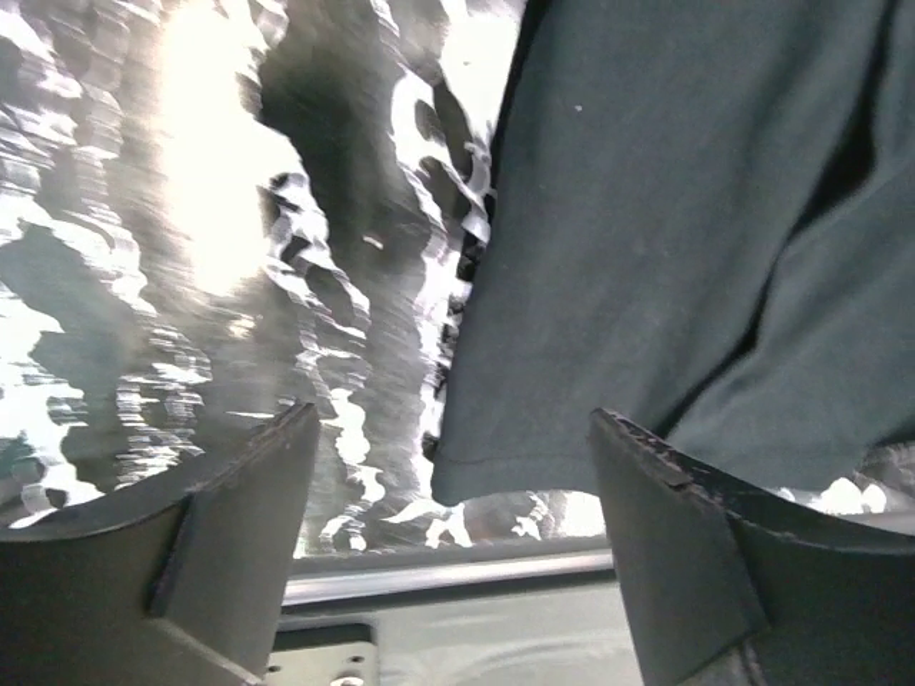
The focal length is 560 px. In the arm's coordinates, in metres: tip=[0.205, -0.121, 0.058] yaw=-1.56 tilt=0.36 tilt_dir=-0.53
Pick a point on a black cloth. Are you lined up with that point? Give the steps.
Black cloth: at (696, 272)
Spot straight below the gripper: (426, 327)
Gap right in the image ≈ 0.098 m
Gap up in the image ≈ 0.014 m
Image right, in the arm's axes = (cos(yaw), sin(yaw)) = (cos(-1.56), sin(-1.56)) = (0.011, -1.000)
Image up, in the arm's axes = (-sin(yaw), cos(yaw)) = (1.000, 0.011)
Move = gap right · image right + gap up · image up = 0.098 · (0.011, -1.000) + 0.014 · (1.000, 0.011) = (0.015, -0.098) m
Goal = tip + move = (0.205, -0.121) + (0.015, -0.098) = (0.220, -0.219) m
Distance to move = √(0.015² + (-0.098)²) = 0.099 m
Lined up (within 0.02 m)? 0.099 ≥ 0.02, so no
